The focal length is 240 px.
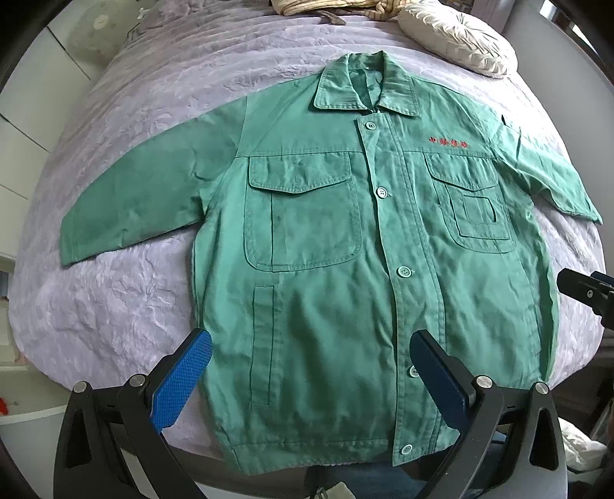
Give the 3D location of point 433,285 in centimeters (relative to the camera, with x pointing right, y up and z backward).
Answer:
(13.2, -2.6, -22.7)

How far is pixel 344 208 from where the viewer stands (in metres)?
0.277

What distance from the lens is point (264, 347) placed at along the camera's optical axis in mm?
239

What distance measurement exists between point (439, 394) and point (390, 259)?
0.185 m

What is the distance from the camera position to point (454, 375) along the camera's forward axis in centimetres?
6.8

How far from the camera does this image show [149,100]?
35.0cm

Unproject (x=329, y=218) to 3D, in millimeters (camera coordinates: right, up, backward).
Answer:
(24, 50, -275)

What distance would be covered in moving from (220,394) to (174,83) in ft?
2.030

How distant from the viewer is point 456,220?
0.262 m

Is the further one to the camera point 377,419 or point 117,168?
point 117,168

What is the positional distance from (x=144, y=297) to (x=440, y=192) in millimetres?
430

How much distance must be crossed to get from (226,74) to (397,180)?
414 millimetres

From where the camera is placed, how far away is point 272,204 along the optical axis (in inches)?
11.29

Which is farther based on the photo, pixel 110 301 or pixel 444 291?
pixel 110 301

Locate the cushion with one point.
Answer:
(457,38)

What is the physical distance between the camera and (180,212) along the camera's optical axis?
29.3 centimetres

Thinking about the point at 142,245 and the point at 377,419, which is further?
the point at 142,245

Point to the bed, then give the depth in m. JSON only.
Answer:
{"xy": [127, 299], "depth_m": 0.270}

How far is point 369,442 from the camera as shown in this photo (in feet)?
0.625
